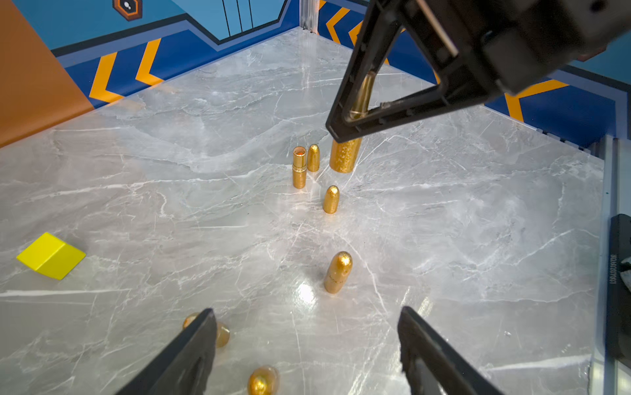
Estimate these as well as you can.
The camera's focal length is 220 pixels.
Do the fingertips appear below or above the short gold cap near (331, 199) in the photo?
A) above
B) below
B) below
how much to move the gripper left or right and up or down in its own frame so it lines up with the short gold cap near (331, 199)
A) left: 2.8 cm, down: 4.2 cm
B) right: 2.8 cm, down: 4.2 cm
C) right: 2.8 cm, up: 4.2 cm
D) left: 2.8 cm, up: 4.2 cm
B) right: 2.8 cm, down: 4.2 cm
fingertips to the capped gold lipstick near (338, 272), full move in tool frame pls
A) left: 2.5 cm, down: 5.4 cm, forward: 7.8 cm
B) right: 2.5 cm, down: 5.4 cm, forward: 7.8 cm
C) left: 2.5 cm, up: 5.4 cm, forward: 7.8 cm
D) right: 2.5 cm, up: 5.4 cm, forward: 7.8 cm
B) right: 2.5 cm, down: 5.4 cm, forward: 7.8 cm
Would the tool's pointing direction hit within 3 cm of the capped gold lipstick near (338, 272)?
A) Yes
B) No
B) No
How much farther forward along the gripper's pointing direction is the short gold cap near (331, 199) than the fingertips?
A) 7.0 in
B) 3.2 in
A) 7.0 in
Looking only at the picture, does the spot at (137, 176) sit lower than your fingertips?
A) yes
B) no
B) no
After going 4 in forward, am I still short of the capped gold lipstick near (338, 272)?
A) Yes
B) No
B) No
